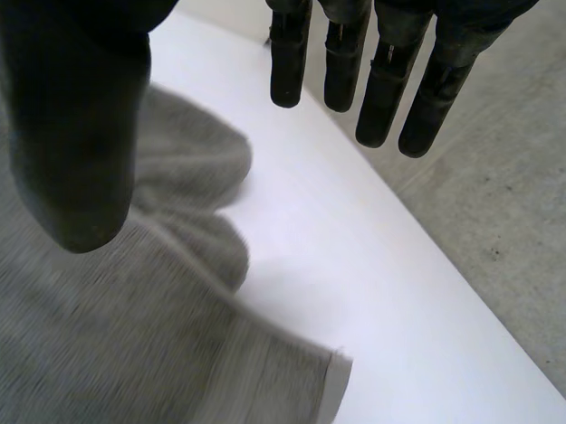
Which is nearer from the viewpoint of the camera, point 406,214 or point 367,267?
point 367,267

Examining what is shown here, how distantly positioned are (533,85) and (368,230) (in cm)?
37.1

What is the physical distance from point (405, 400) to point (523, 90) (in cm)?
53.9

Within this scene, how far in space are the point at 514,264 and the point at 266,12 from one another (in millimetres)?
807

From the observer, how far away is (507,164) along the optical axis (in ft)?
2.055

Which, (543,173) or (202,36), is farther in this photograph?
(202,36)

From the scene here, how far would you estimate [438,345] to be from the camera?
0.497 m

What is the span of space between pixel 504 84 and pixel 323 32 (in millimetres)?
438

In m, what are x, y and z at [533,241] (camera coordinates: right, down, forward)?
(0.429, 0.051, 0.608)

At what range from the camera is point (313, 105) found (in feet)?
2.808

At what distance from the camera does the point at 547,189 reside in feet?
1.938

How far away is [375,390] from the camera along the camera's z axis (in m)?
0.390

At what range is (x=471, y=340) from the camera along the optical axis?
0.551 metres

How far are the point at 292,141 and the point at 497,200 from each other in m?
0.385

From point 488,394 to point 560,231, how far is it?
294 millimetres

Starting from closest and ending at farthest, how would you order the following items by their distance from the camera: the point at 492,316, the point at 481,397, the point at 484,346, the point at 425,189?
the point at 481,397
the point at 484,346
the point at 492,316
the point at 425,189

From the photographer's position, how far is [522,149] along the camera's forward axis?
0.610 metres

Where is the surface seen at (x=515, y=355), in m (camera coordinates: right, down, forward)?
(0.389, 0.241, 0.595)

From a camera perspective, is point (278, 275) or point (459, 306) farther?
point (459, 306)

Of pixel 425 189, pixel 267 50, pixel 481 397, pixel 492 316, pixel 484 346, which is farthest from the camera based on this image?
pixel 267 50

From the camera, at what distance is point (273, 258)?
429 millimetres

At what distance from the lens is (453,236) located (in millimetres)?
697

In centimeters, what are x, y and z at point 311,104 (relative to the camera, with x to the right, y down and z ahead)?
(6.7, -25.8, 85.2)
